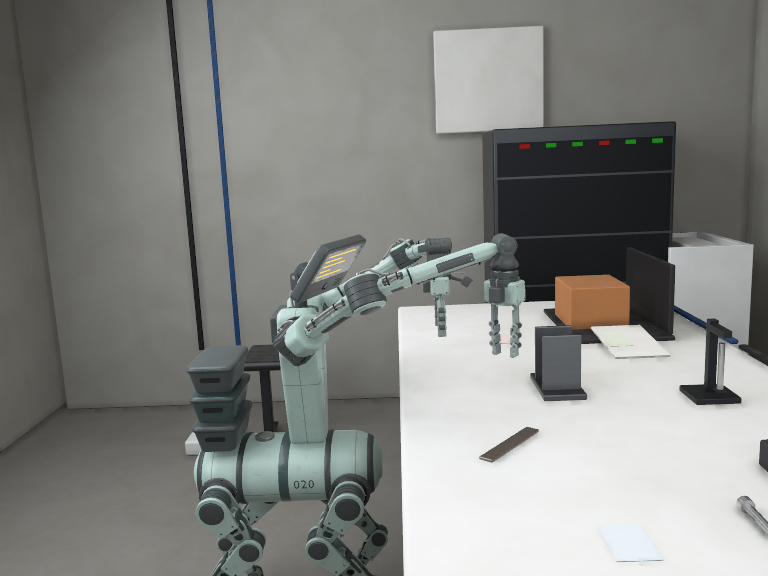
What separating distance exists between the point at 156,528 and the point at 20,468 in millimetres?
1088

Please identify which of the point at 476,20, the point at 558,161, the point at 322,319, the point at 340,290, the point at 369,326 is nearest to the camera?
the point at 322,319

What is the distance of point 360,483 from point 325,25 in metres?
2.734

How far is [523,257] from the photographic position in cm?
360.8

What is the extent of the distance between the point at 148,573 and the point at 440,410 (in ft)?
4.523

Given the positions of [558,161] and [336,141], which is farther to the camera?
[336,141]

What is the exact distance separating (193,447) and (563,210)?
7.229ft

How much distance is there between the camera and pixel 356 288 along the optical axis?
1.613 meters

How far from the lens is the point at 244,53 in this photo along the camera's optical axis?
393.7 centimetres

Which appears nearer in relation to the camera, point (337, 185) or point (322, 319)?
point (322, 319)

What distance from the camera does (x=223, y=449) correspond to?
208.5cm

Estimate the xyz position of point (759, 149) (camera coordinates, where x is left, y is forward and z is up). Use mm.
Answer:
(-2056, 3891, 758)

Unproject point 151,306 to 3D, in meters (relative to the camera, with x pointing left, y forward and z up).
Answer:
(1.379, 4.214, -0.110)

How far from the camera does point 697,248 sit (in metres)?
3.420

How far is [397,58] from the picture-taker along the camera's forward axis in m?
3.930

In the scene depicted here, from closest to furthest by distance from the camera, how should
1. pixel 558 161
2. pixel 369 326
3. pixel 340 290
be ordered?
pixel 340 290 → pixel 558 161 → pixel 369 326

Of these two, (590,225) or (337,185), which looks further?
(337,185)

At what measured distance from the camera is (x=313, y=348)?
1813 mm

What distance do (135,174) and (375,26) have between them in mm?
1594

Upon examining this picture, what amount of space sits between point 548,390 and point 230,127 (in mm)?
2688

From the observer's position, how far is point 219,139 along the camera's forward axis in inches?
158.22

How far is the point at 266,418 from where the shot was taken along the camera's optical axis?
3684mm

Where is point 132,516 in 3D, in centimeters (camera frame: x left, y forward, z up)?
(105.9, 299.4, -96.3)
